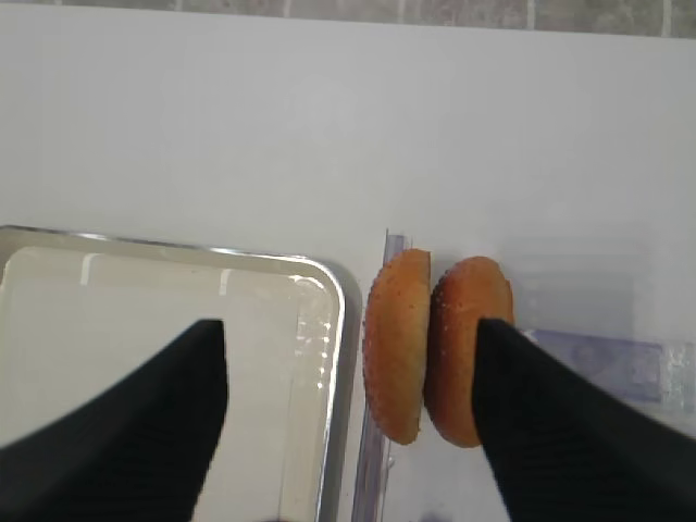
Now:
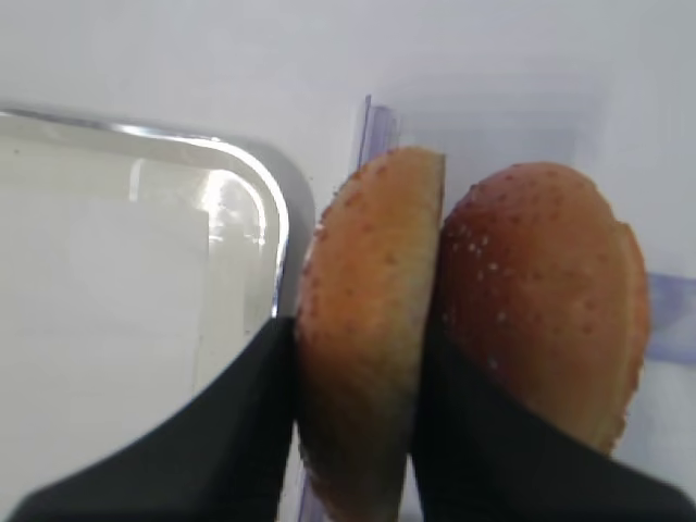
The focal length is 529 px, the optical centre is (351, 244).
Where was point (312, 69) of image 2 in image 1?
[358, 217]
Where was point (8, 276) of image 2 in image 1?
hidden
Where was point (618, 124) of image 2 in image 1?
[544, 238]
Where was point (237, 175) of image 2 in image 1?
[316, 280]
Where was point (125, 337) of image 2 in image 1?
[248, 382]
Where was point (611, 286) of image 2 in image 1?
[494, 307]
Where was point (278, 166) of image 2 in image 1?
[339, 273]
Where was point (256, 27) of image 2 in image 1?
[326, 197]
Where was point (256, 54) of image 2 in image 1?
[326, 212]
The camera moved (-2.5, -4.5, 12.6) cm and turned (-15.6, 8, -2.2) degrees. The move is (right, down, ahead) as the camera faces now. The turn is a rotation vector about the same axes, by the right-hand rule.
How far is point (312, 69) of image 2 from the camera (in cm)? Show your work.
In image 1: (358, 217)
Lens distortion: small
Without the rotation = (358, 217) rotated by (15.6, -8, 2.2) degrees = (286, 65)
Shift in x = 286 − 312 = -26 px
Pixels from centre = 286 − 351 = -65 px
Depth = (focal length × move right − pixels from centre × move ahead) ÷ shift = (529 × (-2.5) − (-65) × 12.6) ÷ (-26) = (-1322.5 − (-819)) ÷ (-26) = -503.5 ÷ (-26) = 19.4 cm
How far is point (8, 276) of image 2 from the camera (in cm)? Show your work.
In image 1: hidden, so can't triangulate
Depth ≈ 20.7 cm
